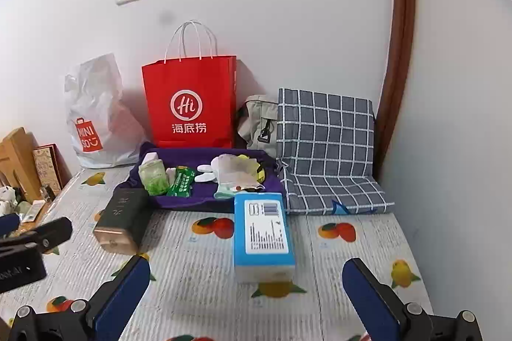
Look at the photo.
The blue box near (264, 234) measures 9.0 centimeters across.
